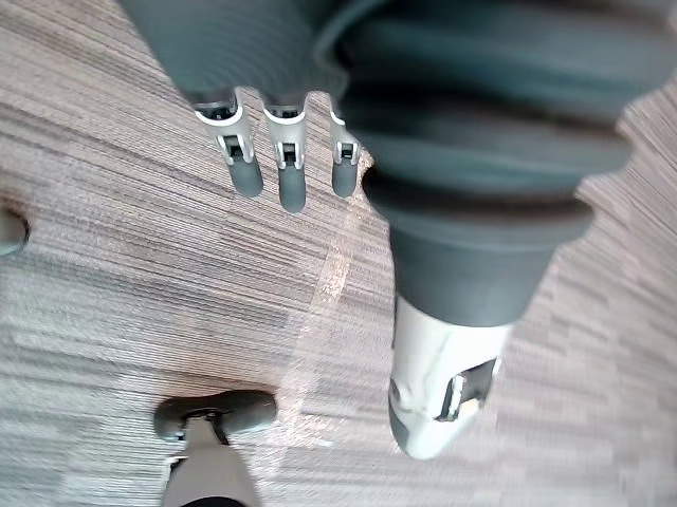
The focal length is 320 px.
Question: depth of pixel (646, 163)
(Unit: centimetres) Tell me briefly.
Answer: The scene depth at pixel (646, 163) is 111.8 cm.

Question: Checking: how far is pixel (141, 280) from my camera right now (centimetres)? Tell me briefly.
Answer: The distance between the lens and pixel (141, 280) is 48.1 cm.

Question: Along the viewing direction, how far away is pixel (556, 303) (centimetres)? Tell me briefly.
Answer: The distance between the lens and pixel (556, 303) is 88.6 cm.

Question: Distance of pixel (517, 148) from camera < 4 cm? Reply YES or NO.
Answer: NO

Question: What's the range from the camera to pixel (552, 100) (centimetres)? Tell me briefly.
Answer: The distance between the lens and pixel (552, 100) is 6.2 cm.

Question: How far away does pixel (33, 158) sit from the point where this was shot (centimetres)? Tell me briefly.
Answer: The camera sees pixel (33, 158) at a depth of 42.3 cm.

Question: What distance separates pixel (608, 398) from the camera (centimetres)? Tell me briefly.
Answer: Pixel (608, 398) has a depth from the camera of 97.0 cm.

